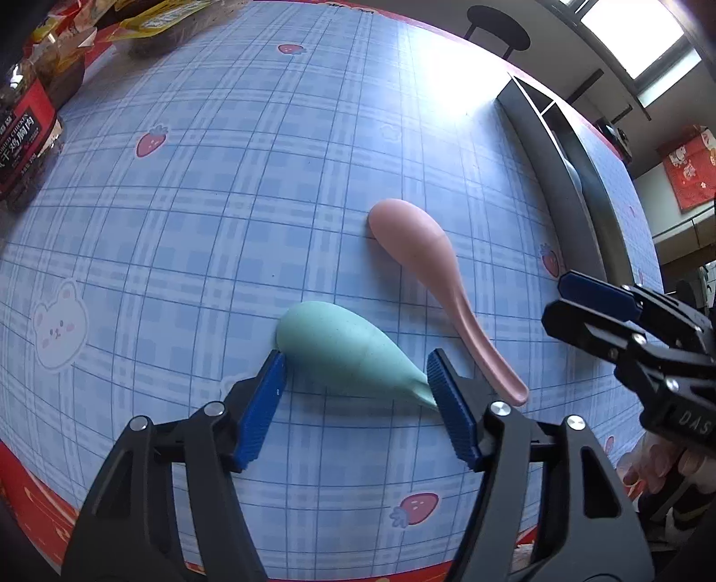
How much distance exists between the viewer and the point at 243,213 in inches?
5.45

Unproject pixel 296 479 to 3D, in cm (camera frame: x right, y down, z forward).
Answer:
(-3.1, 9.6, 11.1)

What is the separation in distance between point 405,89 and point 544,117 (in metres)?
0.222

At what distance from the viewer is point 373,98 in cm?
18.7

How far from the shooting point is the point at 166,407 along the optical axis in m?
0.104

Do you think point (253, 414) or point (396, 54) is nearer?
point (253, 414)

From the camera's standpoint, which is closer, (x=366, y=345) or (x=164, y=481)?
(x=164, y=481)

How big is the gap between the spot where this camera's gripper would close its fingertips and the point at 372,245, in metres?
0.063

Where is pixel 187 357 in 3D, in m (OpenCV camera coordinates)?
(-0.083, 0.034, 0.114)

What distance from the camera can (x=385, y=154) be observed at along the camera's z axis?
0.565 feet

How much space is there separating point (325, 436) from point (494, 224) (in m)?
0.176

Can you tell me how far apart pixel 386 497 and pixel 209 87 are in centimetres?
31.0

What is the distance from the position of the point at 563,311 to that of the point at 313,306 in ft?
0.383

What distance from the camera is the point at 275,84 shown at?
16.9 centimetres

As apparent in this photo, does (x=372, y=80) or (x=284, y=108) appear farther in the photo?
(x=372, y=80)

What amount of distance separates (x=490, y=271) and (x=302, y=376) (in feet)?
0.440

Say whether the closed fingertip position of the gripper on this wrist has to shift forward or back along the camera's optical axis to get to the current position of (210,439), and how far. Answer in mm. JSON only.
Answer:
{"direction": "back", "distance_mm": 71}

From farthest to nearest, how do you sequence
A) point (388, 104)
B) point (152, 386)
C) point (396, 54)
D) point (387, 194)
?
point (396, 54) > point (388, 104) > point (387, 194) > point (152, 386)

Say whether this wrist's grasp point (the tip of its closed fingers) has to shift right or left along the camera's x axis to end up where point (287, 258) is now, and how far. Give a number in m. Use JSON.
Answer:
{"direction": "left", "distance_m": 0.036}

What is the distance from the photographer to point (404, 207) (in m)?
0.146

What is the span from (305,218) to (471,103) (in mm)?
228

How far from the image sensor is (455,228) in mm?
170

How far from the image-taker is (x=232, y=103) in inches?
6.11

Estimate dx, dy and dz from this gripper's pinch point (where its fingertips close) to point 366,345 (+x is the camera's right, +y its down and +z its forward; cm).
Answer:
(0.4, -0.9, -1.2)

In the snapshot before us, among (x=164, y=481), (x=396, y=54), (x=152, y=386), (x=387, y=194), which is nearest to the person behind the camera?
(x=164, y=481)

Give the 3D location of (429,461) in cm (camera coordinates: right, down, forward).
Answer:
(4.0, 9.8, 12.9)

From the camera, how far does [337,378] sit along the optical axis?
116 mm
